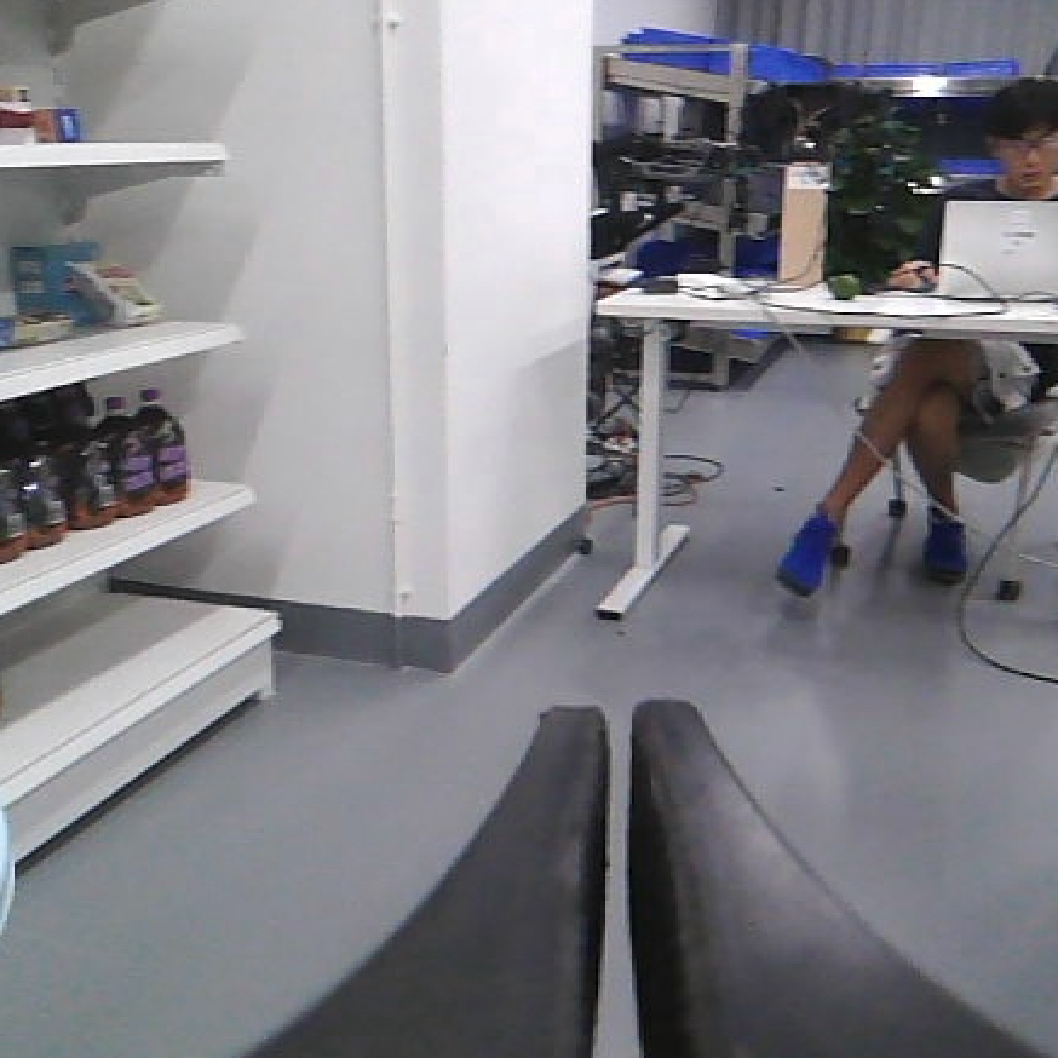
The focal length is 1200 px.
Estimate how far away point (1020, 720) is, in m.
2.214
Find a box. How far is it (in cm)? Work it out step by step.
Position in the image: (39, 267)
Endpoints: (54, 246), (56, 311)
Size in pixels = √((56 − 54)² + (311 − 246)²) = 65 px
Physical size ≈ 11.5 cm
Depth = focal length × physical size ÷ size in pixels = 1200 × 11.5 ÷ 65 = 212.3 cm
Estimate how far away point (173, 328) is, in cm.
222.8
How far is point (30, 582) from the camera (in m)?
1.814
